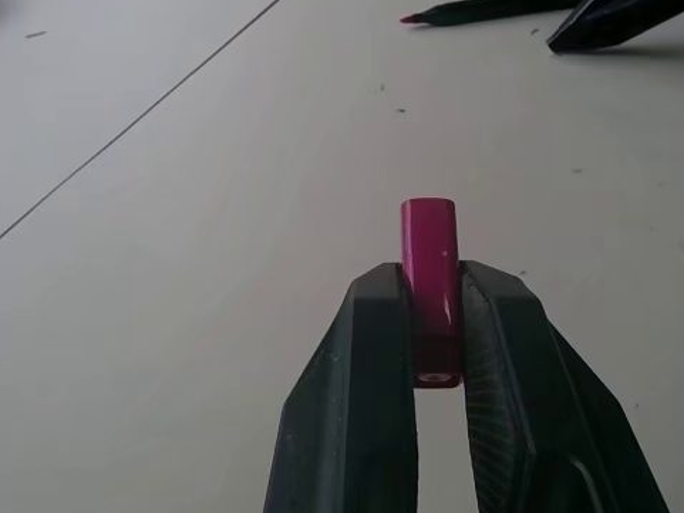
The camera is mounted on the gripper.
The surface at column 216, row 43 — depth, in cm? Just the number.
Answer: 28
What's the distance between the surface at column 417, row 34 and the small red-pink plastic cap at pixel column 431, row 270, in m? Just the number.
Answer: 0.19
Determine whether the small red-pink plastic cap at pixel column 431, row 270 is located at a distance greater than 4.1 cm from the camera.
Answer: yes
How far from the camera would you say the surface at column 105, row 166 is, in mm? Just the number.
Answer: 239
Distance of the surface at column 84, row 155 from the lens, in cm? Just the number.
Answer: 25
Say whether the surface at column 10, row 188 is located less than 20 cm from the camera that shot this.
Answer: no
